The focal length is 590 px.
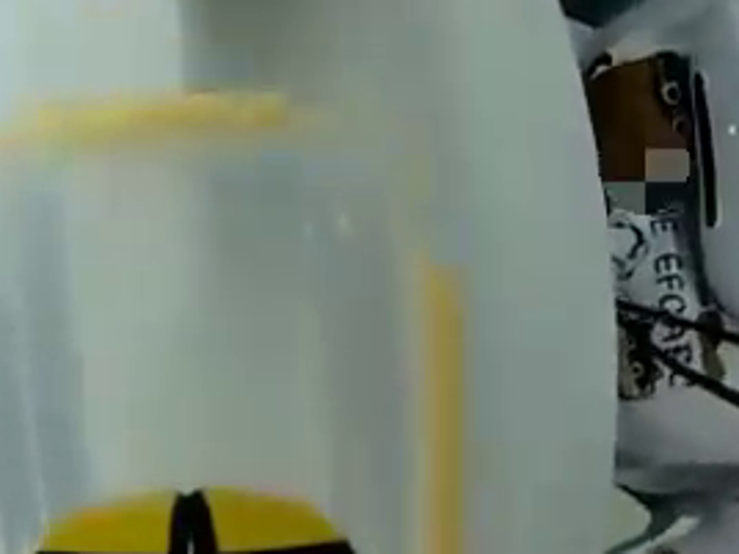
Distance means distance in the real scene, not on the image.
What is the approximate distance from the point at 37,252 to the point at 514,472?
0.754 ft

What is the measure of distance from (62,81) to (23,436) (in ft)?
0.44

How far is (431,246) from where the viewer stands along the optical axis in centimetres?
24.4

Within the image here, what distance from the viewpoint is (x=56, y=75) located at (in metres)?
0.18

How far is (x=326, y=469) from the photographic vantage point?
224mm

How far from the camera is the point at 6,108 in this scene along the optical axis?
0.568 feet

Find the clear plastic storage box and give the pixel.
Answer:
(166, 356)

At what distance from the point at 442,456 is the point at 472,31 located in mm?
191

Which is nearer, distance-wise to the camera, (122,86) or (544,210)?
(122,86)

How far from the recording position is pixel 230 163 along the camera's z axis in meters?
0.21

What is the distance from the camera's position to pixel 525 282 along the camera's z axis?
0.870ft

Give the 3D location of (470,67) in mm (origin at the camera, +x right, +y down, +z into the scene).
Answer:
(51, -93, 256)

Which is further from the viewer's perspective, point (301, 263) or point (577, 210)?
point (577, 210)

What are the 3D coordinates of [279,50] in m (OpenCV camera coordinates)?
(-0.033, -0.090, 0.218)

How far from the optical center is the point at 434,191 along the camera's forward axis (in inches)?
9.64

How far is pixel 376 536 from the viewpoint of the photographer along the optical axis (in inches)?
9.20

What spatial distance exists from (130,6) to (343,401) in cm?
17.5

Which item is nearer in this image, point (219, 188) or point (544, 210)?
point (219, 188)
